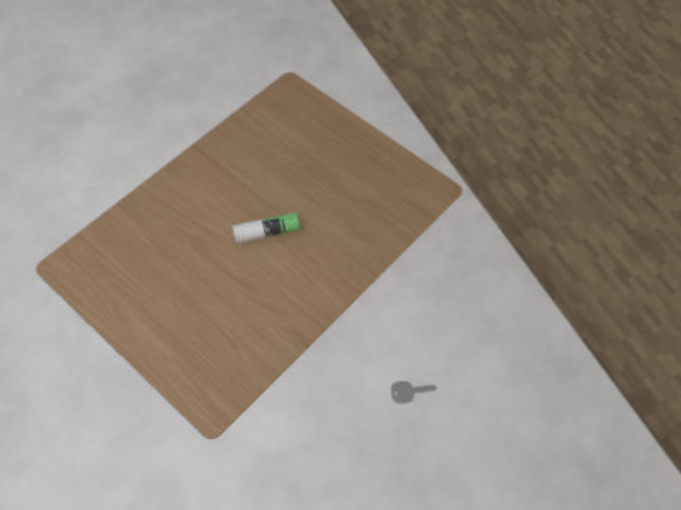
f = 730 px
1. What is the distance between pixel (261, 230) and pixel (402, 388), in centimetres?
20.6 centimeters.
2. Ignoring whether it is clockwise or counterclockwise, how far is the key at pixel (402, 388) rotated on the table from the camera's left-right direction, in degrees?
9 deg.
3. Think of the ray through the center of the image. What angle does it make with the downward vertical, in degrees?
31 deg.
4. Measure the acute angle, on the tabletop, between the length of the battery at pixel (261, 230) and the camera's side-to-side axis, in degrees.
15 deg.
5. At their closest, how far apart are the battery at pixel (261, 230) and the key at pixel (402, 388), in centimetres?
18.2 centimeters.
